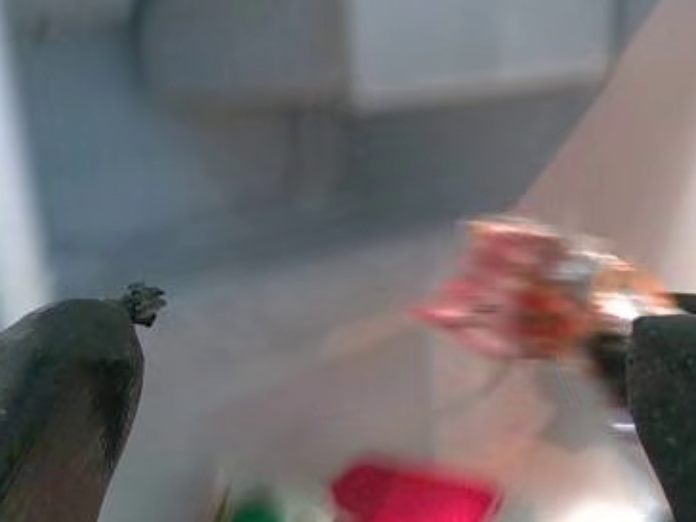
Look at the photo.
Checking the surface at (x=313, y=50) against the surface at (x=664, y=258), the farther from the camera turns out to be the surface at (x=664, y=258).
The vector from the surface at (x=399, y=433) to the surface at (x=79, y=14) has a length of 32.0 cm.
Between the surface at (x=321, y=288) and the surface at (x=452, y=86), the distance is 13.6 cm.
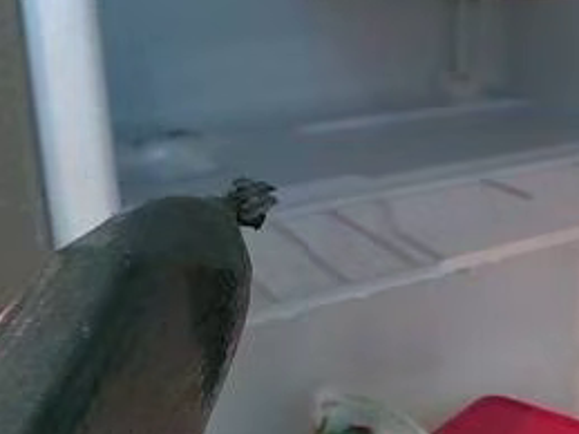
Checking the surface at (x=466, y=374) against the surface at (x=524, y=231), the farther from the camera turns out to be the surface at (x=466, y=374).
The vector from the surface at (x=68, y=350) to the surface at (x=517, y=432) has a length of 40.6 cm.
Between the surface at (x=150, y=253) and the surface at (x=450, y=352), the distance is 40.0 cm.
